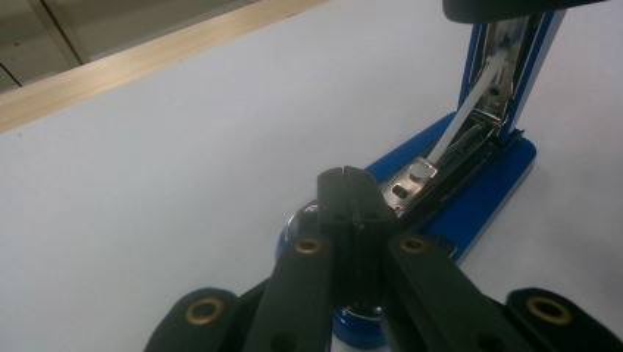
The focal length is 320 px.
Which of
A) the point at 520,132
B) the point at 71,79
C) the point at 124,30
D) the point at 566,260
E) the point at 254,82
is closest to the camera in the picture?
the point at 566,260

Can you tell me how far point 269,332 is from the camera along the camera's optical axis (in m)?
0.049

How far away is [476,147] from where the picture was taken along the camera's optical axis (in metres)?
0.135

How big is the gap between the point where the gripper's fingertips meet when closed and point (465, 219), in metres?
0.056

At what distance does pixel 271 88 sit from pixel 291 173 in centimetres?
7.9

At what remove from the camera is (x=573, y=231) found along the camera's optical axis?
0.137 m

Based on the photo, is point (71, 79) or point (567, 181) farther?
point (71, 79)

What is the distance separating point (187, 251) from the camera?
135 mm

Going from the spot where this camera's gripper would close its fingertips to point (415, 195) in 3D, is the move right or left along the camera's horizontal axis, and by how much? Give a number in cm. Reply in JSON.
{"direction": "right", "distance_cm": 2.2}

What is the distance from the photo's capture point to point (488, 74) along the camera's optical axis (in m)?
0.105

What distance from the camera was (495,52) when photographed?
0.109m

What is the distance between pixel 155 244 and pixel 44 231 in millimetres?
54

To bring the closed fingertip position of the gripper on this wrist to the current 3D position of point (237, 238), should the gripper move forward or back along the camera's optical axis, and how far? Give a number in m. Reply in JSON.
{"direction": "forward", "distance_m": 0.025}

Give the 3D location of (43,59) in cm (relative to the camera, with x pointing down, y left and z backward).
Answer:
(-38.4, 88.0, -103.7)

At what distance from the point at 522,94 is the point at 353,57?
14.3 centimetres

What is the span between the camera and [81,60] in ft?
3.677

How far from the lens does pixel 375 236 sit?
7.7 centimetres

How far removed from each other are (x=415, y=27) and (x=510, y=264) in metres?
0.218

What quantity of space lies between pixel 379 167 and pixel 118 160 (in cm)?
13.9

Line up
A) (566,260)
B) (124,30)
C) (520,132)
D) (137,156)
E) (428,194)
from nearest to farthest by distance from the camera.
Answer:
(428,194) < (566,260) < (520,132) < (137,156) < (124,30)

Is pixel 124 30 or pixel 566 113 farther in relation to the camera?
pixel 124 30

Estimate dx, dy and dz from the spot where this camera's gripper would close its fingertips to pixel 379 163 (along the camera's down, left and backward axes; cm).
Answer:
(-1.3, -2.2, -3.3)

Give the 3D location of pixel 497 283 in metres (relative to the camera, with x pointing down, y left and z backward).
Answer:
(0.042, -0.072, -0.122)

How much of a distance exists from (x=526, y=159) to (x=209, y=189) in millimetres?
155

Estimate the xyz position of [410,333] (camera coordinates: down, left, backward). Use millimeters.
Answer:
(32, -20, -65)

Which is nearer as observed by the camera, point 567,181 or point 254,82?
point 567,181

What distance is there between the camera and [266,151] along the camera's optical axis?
0.572 feet
